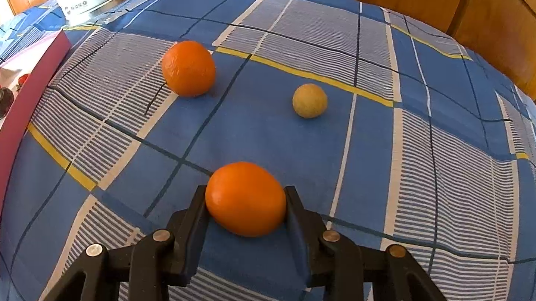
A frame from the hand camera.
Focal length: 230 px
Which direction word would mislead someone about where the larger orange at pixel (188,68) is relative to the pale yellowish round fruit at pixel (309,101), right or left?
right

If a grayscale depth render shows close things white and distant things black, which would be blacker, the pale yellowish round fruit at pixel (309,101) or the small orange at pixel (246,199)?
the pale yellowish round fruit

